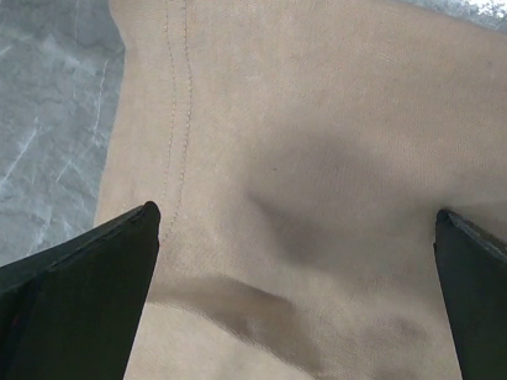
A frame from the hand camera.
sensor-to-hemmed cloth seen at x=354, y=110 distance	0.155 metres
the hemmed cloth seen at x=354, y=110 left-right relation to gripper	right
